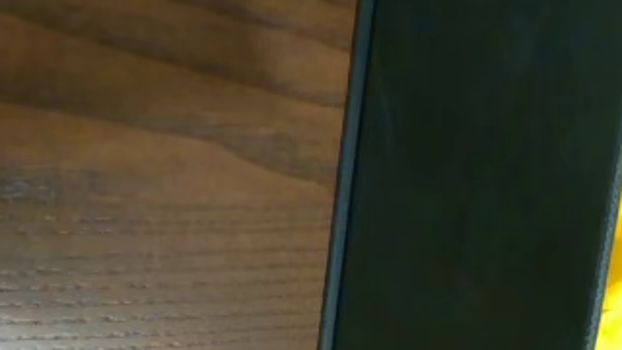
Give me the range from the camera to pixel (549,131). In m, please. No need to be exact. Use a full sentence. From the look of it, pixel (549,131) is 0.10 m from the camera.
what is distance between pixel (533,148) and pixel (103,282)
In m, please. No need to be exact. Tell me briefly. As the crow flies, pixel (533,148) to pixel (103,282) is 0.10 m.
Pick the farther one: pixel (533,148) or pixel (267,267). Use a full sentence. Comparing how far pixel (533,148) and pixel (267,267) are from the camera, the farther is pixel (267,267).
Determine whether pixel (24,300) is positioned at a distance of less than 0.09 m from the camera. no
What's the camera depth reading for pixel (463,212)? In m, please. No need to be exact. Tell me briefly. From the lens, pixel (463,212) is about 0.12 m away.
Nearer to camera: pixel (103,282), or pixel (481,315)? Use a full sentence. Between pixel (103,282) and pixel (481,315), the one closer to the camera is pixel (481,315).
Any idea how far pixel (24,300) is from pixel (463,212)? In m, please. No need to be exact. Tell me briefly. The straight-line distance between pixel (24,300) and pixel (463,212) is 0.09 m.
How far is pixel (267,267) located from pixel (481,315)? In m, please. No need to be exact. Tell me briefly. The 3D distance between pixel (267,267) and pixel (481,315) comes to 0.06 m.
